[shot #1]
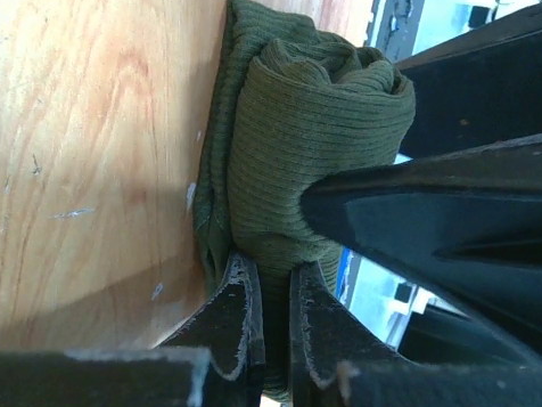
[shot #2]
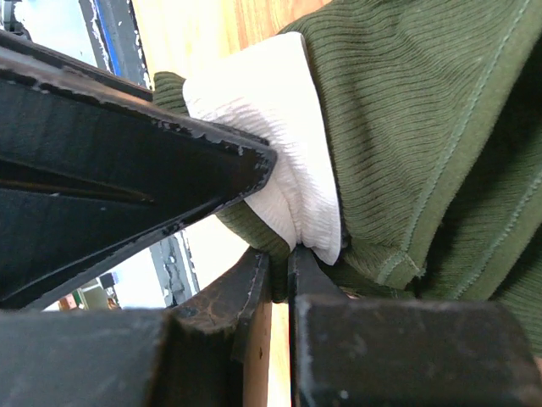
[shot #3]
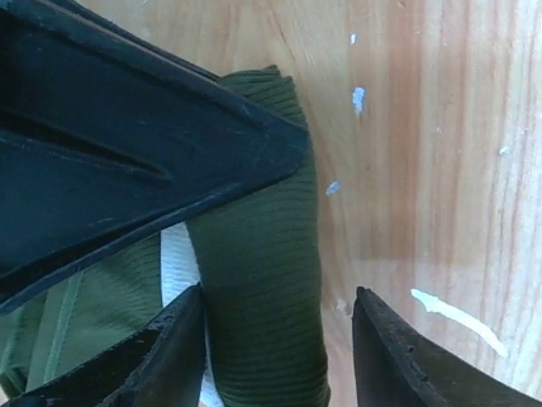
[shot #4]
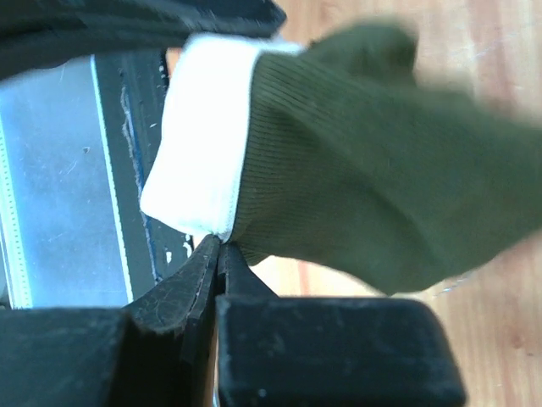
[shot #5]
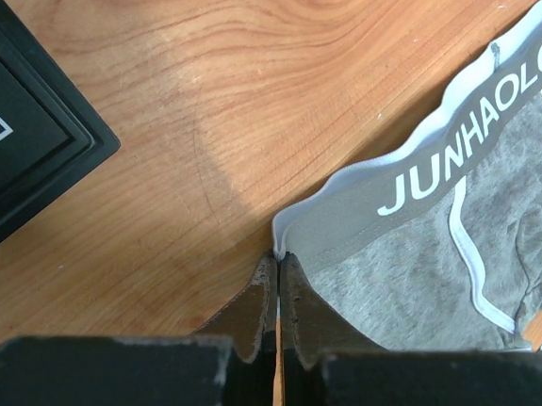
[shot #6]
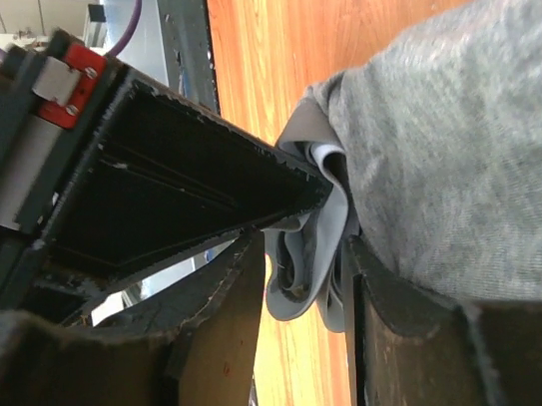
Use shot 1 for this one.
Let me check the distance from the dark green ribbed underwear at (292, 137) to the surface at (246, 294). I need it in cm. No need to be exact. about 4cm
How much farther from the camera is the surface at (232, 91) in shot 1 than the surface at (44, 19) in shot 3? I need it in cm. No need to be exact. 3cm
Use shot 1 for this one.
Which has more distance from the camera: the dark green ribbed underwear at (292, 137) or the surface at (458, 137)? the surface at (458, 137)
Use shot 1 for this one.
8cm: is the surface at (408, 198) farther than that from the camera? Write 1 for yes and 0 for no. 1
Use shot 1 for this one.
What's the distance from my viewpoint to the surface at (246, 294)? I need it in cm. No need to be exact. about 10cm
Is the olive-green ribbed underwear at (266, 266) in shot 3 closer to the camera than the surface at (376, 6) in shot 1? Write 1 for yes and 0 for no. 1
